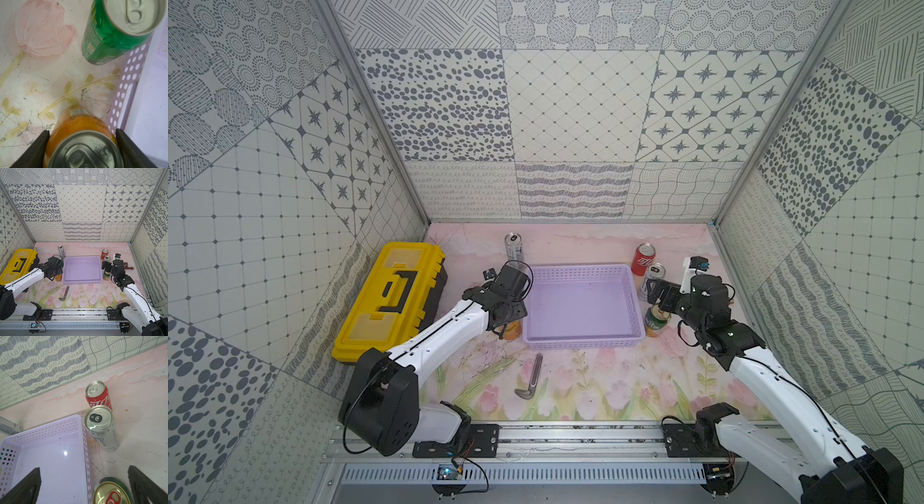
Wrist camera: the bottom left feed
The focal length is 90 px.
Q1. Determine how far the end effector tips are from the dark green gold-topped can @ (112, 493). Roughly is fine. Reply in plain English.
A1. It measures 8cm.

